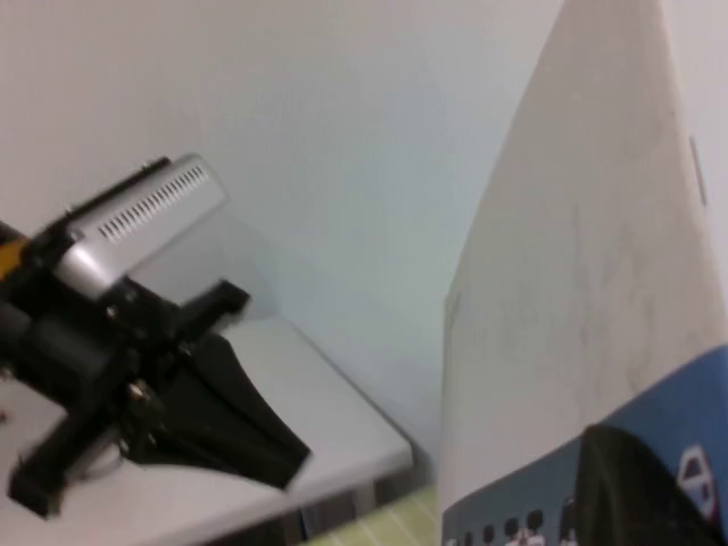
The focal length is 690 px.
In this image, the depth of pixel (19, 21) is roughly 0.93 m.
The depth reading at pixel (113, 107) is 0.98 m.
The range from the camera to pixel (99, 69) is 0.96 m.
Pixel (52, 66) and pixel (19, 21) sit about 0.07 m from each other.
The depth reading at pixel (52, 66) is 0.96 m.
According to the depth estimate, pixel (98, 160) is 1.02 m from the camera.
